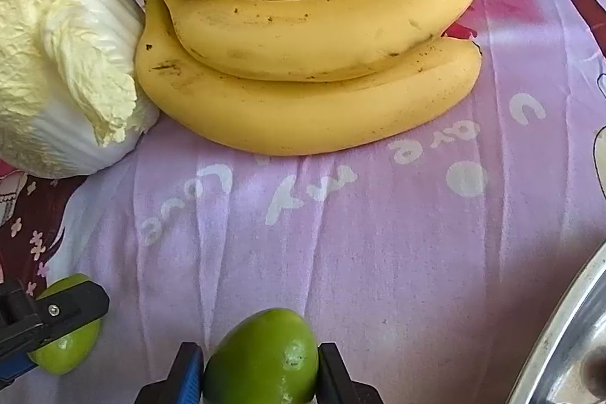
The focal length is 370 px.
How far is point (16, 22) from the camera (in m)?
0.094
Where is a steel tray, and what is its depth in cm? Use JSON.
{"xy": [550, 343], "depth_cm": 8.8}
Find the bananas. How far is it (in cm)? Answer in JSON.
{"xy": [308, 28], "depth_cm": 12.3}
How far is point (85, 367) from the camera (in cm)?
18.1
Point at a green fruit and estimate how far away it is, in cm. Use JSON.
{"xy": [261, 376], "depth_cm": 10.4}
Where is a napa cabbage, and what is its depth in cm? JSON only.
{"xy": [5, 34], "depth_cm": 9.4}
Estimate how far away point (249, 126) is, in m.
0.161
